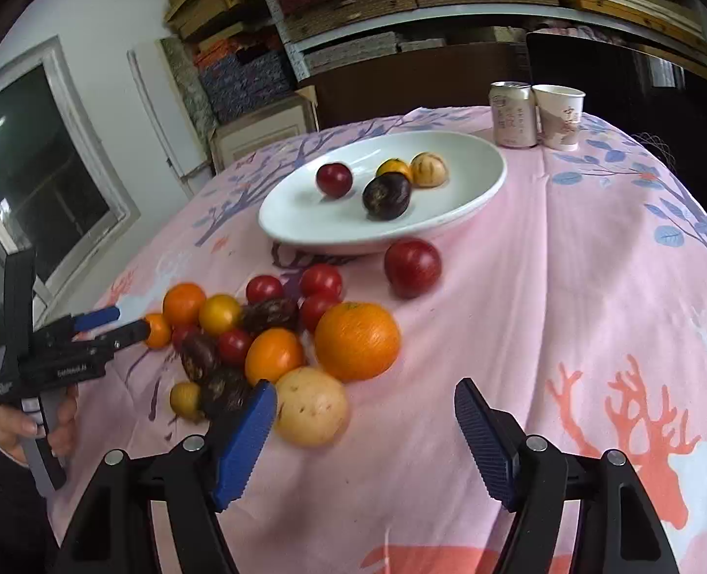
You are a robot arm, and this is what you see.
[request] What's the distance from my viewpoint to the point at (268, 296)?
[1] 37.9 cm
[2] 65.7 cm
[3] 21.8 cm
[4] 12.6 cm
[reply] 3
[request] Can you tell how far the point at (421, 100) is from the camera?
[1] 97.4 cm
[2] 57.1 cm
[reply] 1
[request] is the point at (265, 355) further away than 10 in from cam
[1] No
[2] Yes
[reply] 1
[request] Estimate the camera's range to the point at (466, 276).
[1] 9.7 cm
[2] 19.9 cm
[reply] 2
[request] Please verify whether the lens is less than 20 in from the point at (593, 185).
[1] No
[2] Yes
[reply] 2
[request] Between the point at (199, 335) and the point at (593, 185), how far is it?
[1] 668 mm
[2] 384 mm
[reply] 2
